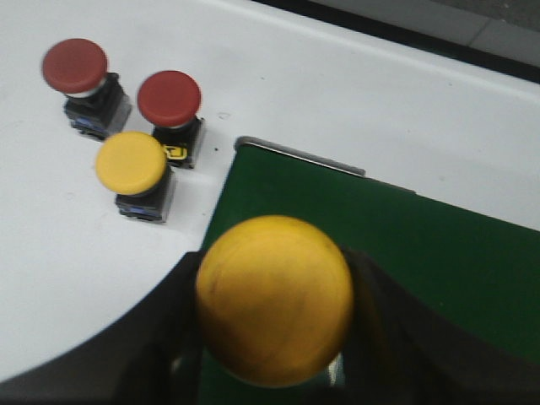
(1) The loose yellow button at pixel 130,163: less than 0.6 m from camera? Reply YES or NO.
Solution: YES
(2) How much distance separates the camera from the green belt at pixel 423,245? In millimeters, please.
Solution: Looks like 239 mm.
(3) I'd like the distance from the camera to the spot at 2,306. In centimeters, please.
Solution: Estimated at 27.1 cm.
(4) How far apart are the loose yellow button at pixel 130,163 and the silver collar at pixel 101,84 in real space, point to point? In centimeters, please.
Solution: Estimated: 6.4 cm.
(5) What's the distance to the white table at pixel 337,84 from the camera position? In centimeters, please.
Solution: I'd say 35.2 cm.
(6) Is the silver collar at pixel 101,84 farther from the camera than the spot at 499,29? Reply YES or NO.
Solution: NO
